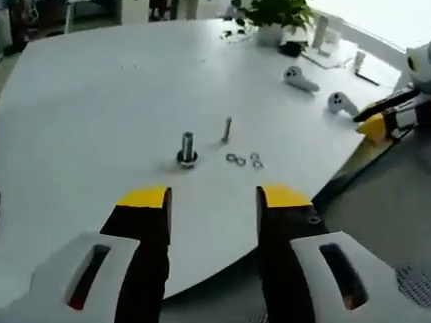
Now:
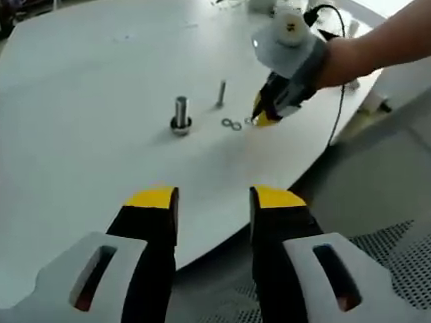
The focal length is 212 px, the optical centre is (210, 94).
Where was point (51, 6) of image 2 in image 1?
[63, 27]
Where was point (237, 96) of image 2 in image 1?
[241, 132]
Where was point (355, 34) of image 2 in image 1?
[361, 66]
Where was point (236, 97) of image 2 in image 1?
[240, 133]
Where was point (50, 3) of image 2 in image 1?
[62, 24]
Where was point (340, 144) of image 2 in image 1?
[344, 177]
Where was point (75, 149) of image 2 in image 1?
[82, 174]
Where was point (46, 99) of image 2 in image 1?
[56, 122]
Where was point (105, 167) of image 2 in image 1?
[111, 193]
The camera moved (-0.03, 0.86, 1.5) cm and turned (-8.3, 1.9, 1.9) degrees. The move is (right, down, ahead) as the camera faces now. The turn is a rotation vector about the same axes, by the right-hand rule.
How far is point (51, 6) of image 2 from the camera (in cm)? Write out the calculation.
Match in image 1: (63, 27)
Lens distortion: too large to triangulate
Estimated depth ≈ 330.4 cm
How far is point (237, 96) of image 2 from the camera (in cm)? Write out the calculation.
Match in image 1: (241, 132)
Lens distortion: small
With the camera's turn undone = (241, 132) rotated by (8.3, -1.9, -1.9) degrees = (234, 100)
Shift in y = 100 − 96 = 4 px, too small to triangulate
Estimated depth ≈ 44.8 cm
